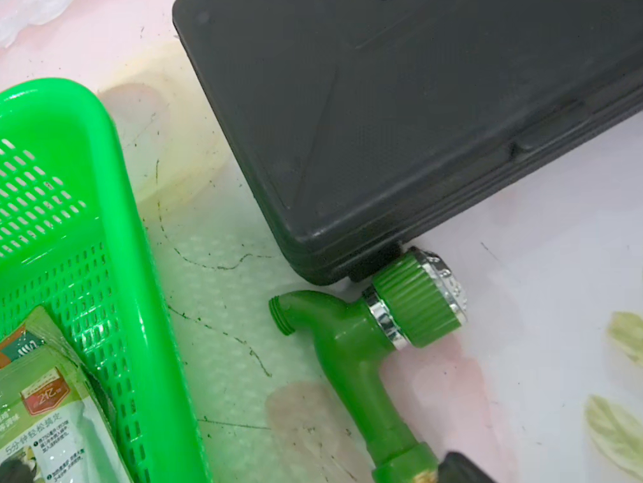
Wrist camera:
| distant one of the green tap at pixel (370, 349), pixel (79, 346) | Pixel (79, 346) |
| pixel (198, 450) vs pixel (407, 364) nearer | Pixel (198, 450) |
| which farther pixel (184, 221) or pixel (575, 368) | Pixel (184, 221) |
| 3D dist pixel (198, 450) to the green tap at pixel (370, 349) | 9 cm |
